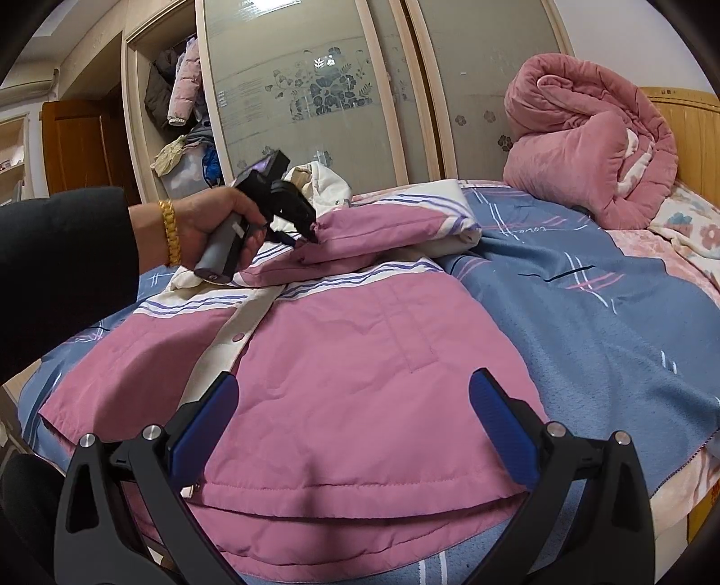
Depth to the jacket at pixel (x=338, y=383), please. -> 19.8 centimetres.
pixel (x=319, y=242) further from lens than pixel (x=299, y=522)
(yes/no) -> Yes.
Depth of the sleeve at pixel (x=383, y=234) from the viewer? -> 36.7 centimetres.
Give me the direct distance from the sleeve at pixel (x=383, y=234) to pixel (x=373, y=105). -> 92.1 centimetres.
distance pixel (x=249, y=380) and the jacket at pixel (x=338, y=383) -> 8.2 centimetres.
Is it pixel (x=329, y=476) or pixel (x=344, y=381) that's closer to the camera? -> Pixel (x=329, y=476).
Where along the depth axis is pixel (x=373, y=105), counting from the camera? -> 96.3 centimetres.
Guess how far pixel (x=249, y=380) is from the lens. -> 21.8 centimetres.
